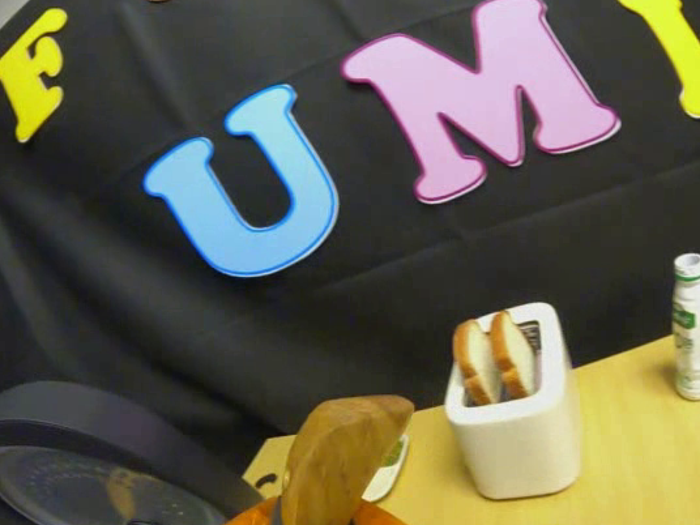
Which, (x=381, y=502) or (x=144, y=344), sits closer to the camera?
(x=381, y=502)

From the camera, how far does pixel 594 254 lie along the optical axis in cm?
63.5

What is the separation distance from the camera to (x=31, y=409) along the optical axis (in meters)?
0.167

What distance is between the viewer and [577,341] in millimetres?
683

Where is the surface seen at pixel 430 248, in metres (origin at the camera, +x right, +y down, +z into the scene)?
(0.135, -0.028, 0.694)

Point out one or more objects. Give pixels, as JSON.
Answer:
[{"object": "bottle", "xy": [696, 327]}]

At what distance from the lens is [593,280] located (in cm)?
64.7

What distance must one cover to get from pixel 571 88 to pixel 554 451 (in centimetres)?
60.2

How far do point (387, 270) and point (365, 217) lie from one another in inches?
4.33

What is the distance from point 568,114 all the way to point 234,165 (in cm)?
58.0

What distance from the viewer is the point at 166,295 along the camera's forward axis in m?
0.779

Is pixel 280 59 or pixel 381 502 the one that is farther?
pixel 280 59

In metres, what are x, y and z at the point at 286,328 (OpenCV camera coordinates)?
(-0.119, 0.141, 0.777)

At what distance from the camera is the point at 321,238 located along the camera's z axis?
0.719 m

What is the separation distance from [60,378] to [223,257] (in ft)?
2.299

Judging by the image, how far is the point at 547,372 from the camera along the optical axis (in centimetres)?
39.8

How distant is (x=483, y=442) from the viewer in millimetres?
392

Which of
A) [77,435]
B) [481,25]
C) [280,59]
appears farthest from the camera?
[280,59]
